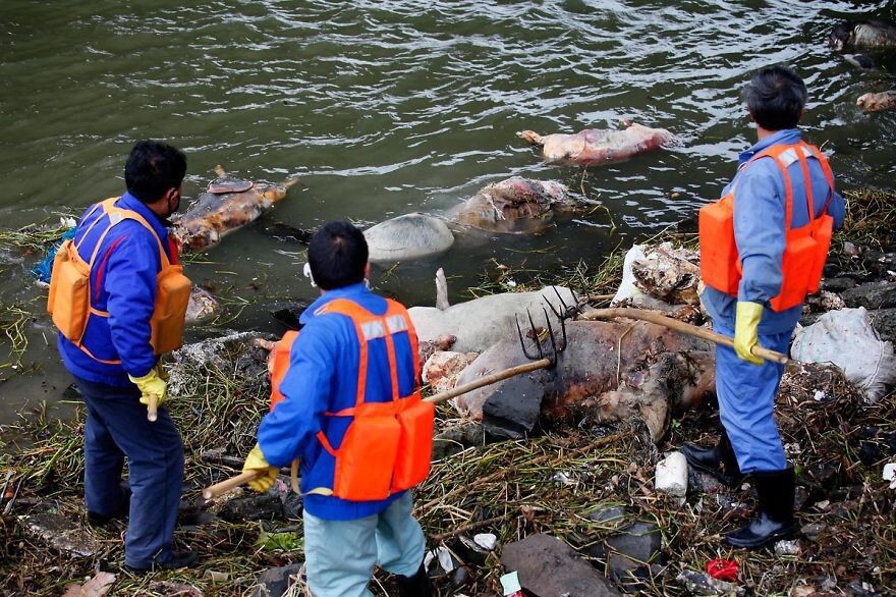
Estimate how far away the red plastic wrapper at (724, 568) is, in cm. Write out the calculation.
Edge pixels: (705, 568), (739, 571)
True size ≈ 15.3 cm
Size in pixels = √((739 - 705)² + (571 - 568)²) = 34 px
Focal length ≈ 800 px
Distance = focal length · true size / size in pixels = 800 · 15.3 / 34 = 360.0 cm
